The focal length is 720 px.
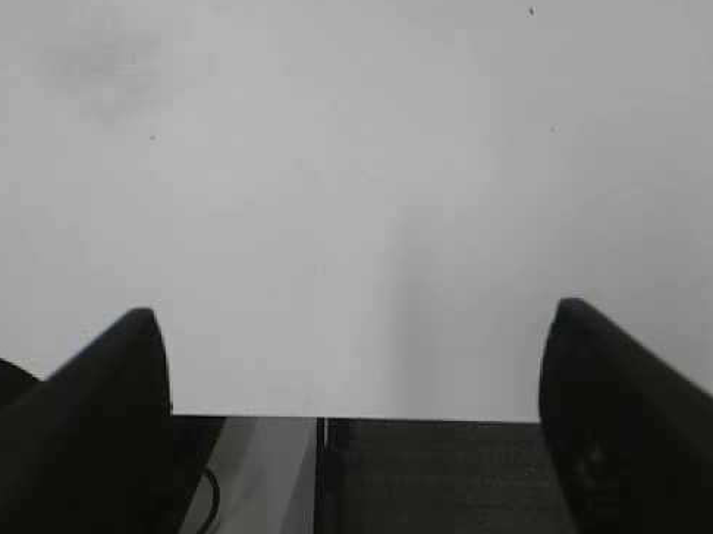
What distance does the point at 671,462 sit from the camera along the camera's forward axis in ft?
0.26

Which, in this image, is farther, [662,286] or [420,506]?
[420,506]

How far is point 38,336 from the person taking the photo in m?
0.28

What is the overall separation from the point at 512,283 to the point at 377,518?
36.83 inches

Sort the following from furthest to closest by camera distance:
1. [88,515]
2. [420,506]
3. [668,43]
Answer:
[420,506], [668,43], [88,515]

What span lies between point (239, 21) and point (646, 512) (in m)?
0.22

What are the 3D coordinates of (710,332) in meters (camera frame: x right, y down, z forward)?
(0.132, 0.024, 0.271)

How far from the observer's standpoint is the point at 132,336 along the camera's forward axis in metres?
0.11

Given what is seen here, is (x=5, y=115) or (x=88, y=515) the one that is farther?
(x=5, y=115)

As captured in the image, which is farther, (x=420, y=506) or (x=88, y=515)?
(x=420, y=506)

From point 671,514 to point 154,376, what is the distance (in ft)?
0.25

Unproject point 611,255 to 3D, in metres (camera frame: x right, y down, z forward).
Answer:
(0.095, -0.004, 0.268)

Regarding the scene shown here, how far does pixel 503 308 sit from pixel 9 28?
0.21 meters

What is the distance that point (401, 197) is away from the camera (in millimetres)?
269

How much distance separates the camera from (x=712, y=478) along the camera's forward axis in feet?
0.24

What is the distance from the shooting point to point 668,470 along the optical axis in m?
0.08

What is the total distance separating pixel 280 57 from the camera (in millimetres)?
262

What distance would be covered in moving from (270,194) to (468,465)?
0.91m

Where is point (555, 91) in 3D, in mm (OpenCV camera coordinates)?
(73, -64, 259)

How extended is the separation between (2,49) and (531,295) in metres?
0.22

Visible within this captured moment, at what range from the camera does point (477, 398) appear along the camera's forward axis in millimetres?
280

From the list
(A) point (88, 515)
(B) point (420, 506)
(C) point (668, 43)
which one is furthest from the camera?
(B) point (420, 506)

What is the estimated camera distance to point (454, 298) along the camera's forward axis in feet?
0.90
